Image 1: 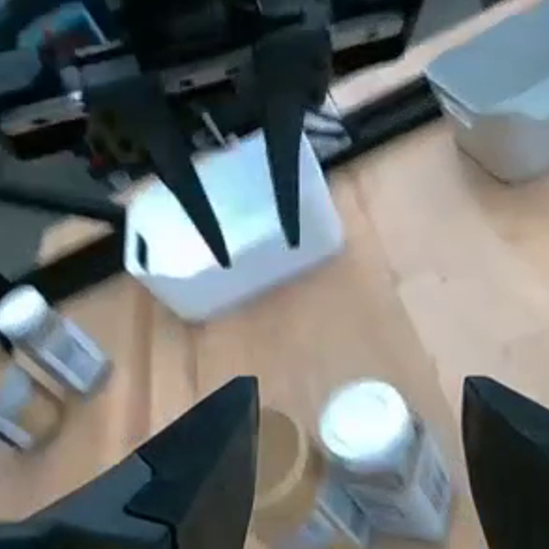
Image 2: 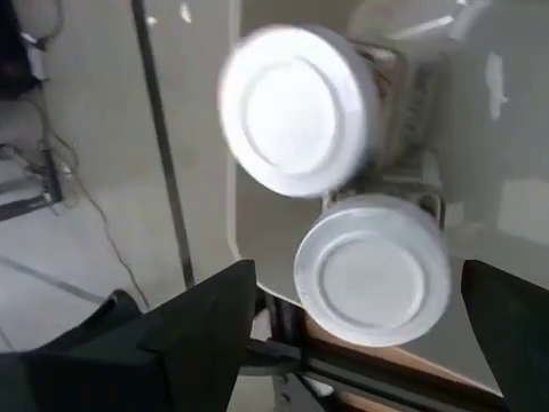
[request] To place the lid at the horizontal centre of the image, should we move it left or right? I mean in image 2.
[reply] Left.
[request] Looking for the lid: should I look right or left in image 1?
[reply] Left.
